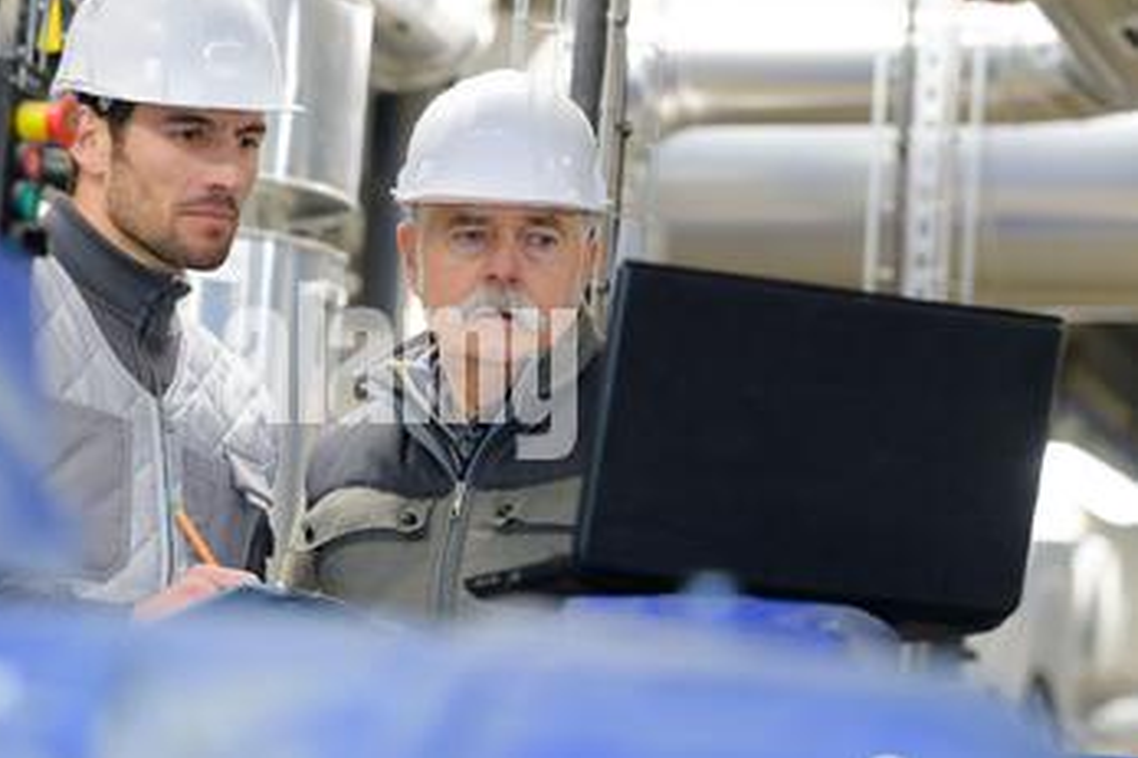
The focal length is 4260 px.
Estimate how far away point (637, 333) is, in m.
3.312
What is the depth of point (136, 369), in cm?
472.1
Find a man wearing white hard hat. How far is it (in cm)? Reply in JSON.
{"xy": [132, 267], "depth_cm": 475.1}
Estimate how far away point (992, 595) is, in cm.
332.9
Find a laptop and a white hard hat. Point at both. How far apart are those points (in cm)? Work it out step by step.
Laptop: at (808, 447), depth ≈ 321.9 cm
White hard hat: at (175, 41), depth ≈ 489.3 cm
Offset in the image plane ≈ 72.5 cm
Depth offset = 489.3 - 321.9 = 167.4 cm
Straight-line distance = √(offset in the image plane² + depth offset²) = √(72.5² + 167.4²) = 182.4 cm
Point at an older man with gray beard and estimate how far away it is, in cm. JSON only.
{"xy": [470, 369], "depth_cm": 465.5}
